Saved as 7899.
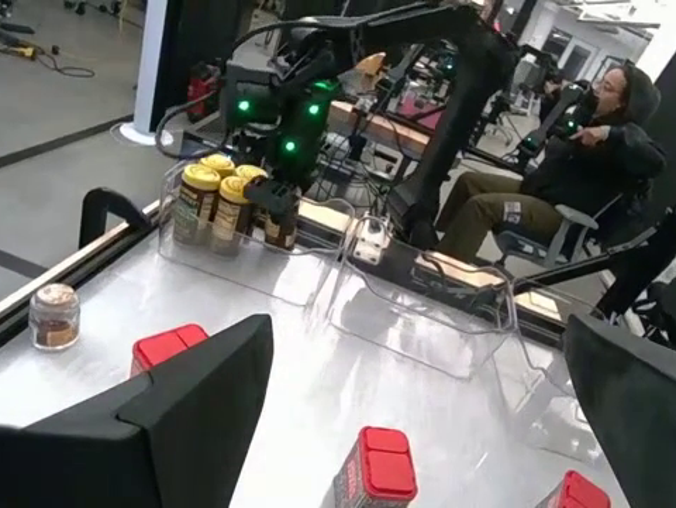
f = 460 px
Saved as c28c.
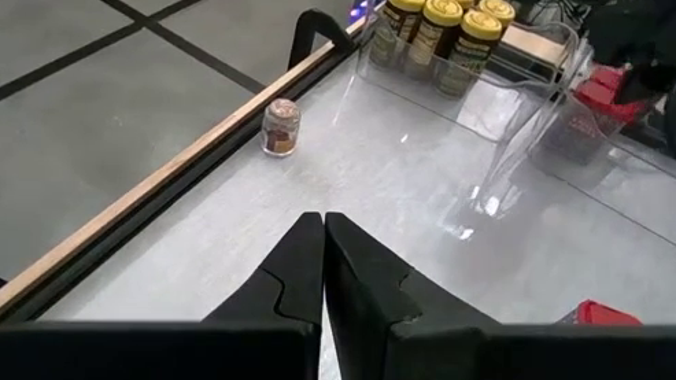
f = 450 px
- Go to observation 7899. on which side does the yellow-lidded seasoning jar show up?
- left
